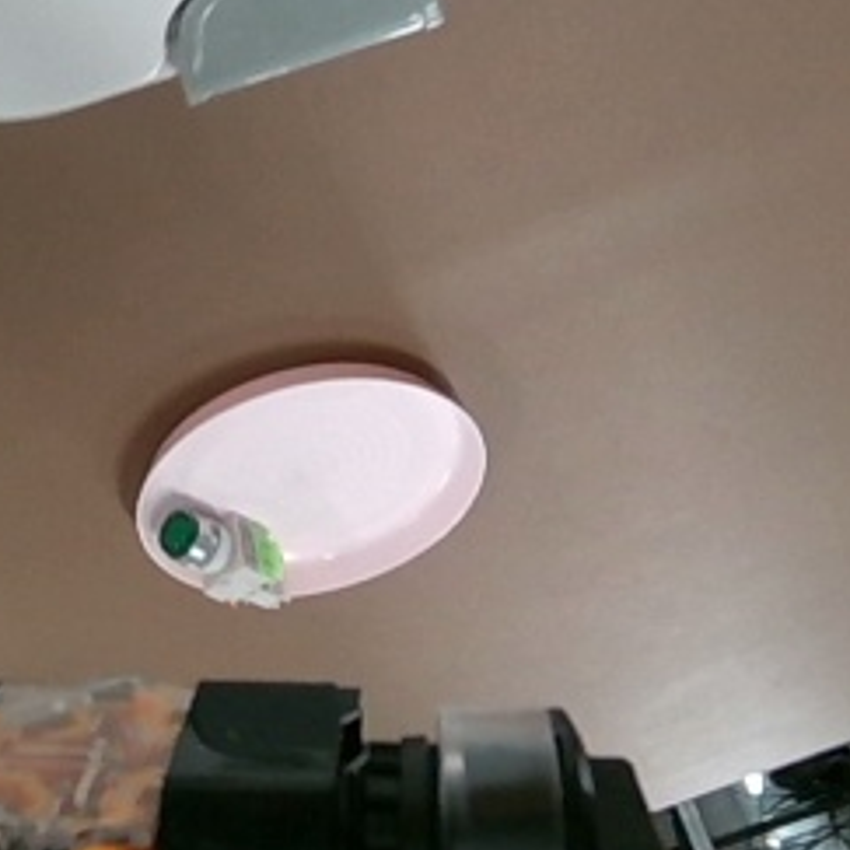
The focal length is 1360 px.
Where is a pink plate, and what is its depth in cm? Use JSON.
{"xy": [351, 459], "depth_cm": 70.6}
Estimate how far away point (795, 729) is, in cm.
113.8
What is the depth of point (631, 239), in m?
0.639
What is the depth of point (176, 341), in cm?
62.0
